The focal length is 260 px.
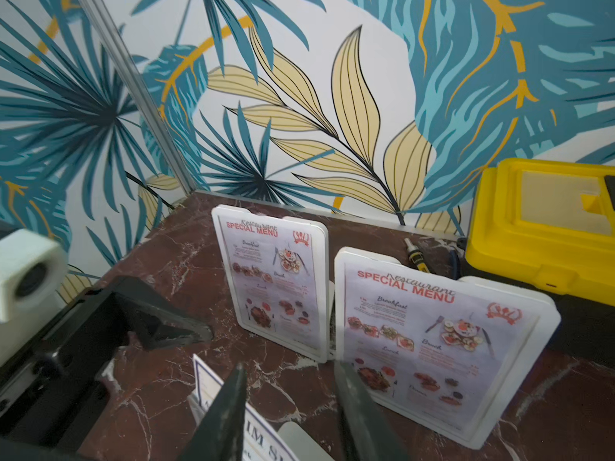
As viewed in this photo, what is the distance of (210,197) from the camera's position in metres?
0.772

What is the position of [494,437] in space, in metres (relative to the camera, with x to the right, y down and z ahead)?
(0.217, 0.225, 0.320)

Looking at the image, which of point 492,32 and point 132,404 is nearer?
point 492,32

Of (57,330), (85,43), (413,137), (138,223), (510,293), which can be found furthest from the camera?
(138,223)

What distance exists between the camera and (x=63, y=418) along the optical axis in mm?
160

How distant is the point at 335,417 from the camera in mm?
352

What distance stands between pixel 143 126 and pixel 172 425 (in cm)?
68.4

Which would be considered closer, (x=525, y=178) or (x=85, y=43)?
(x=525, y=178)

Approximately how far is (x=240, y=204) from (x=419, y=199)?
460 millimetres

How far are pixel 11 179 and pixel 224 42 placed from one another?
499 millimetres

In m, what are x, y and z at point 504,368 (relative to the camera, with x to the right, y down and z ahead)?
(0.170, 0.112, 0.239)

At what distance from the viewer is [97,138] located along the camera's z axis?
0.602m

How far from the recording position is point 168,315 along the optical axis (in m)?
0.194

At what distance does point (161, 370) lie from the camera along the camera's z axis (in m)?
0.426

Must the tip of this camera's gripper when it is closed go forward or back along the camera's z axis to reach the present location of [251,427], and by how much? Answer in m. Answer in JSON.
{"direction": "forward", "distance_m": 0.047}

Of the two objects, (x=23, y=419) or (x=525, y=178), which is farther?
(x=525, y=178)

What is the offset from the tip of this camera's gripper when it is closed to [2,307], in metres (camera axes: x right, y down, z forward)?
(-0.136, -0.016, 0.016)

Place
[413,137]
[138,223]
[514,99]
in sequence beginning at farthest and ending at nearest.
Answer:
[138,223] → [413,137] → [514,99]

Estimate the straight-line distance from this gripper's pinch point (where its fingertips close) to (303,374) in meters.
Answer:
0.335

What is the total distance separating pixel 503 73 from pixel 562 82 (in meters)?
0.068

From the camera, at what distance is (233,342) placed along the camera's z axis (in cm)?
44.4

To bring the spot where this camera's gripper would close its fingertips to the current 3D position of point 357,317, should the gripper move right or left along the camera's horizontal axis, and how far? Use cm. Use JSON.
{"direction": "right", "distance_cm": 6.0}

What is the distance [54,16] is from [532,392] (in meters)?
1.013

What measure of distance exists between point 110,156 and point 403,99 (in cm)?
69.7

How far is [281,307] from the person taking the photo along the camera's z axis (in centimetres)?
38.4

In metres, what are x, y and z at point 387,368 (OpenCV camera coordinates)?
(0.093, 0.152, 0.314)

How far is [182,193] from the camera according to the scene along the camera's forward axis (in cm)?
85.3
